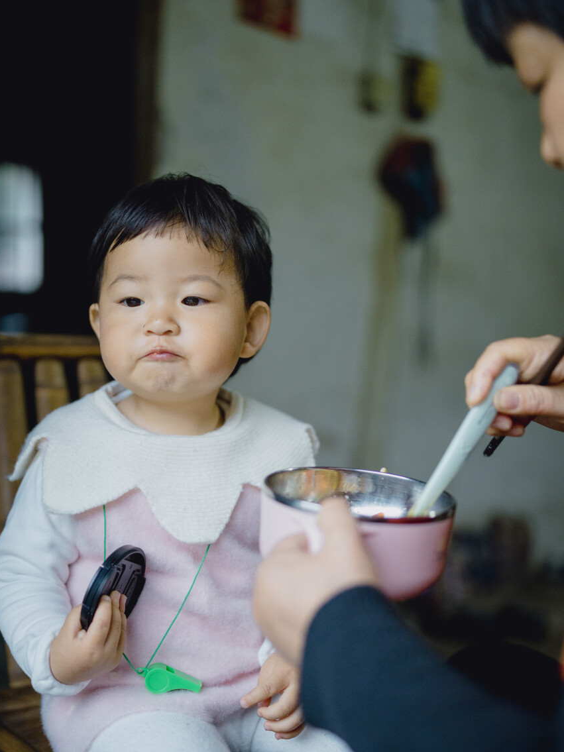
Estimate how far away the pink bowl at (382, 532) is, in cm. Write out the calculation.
Edge pixels: (262, 493), (447, 553)
Actual size ≈ 13.9 cm
Size in pixels = √((447 − 262)² + (553 − 493)²) = 194 px
Focal length ≈ 750 px
Distance from the camera = focal length × actual size ÷ size in pixels = 750 × 13.9 ÷ 194 = 53.7 cm
